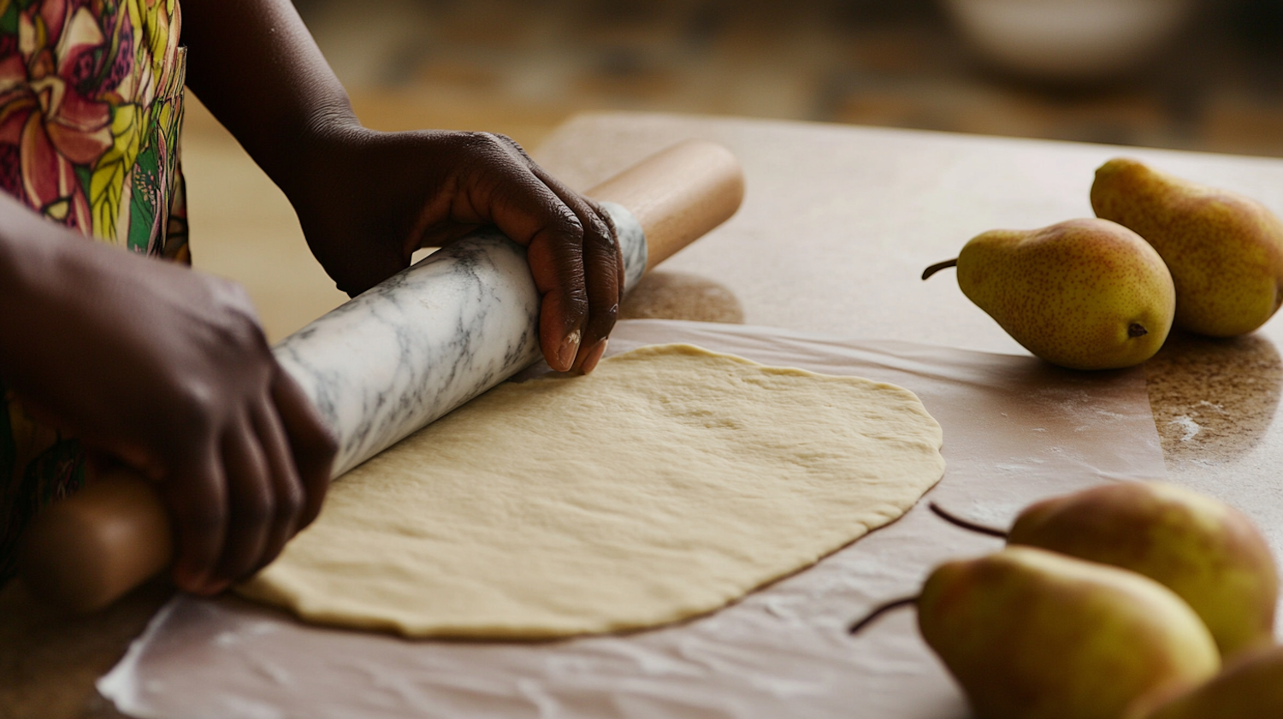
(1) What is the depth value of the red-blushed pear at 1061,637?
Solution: The range from the camera to the red-blushed pear at 1061,637 is 19.1 inches.
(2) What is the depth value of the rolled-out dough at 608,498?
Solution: The range from the camera to the rolled-out dough at 608,498 is 25.7 inches.
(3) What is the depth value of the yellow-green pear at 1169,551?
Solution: The range from the camera to the yellow-green pear at 1169,551 is 20.5 inches.
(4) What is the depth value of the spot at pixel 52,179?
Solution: The range from the camera to the spot at pixel 52,179 is 25.1 inches.
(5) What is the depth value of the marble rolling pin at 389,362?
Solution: The range from the camera to the marble rolling pin at 389,362 is 26.4 inches.
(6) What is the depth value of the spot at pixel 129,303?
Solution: The range from the camera to the spot at pixel 129,303 is 20.9 inches.
